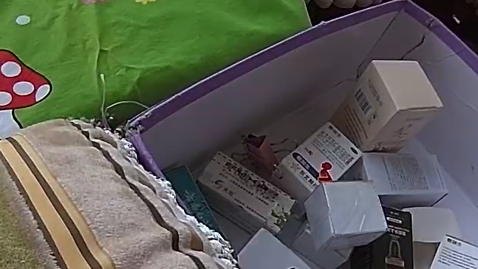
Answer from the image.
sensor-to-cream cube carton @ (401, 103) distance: 34 cm.
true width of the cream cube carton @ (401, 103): 9 cm.
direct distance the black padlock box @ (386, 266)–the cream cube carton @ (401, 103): 12 cm.
